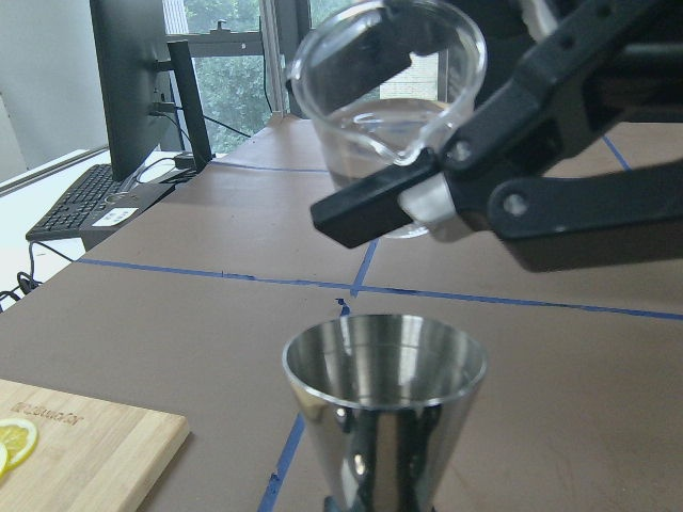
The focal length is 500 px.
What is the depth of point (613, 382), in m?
0.436
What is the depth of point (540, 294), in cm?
56.0
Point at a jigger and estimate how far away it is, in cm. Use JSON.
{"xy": [385, 368], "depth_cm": 22.9}
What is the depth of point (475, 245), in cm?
66.9
